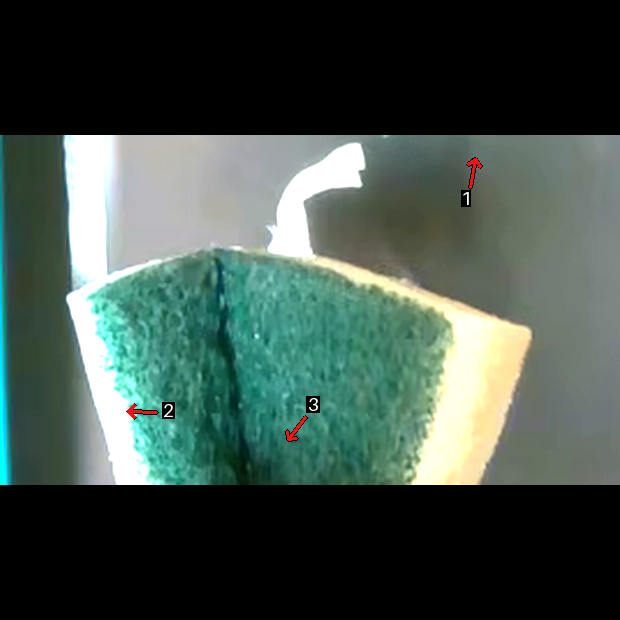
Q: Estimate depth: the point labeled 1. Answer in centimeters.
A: Around 19.5 cm.
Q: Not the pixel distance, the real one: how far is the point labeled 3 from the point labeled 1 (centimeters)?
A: ~12.8 cm
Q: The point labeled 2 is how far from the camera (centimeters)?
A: Approximately 9.1 cm.
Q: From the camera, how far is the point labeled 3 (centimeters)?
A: The depth is 8.8 cm.
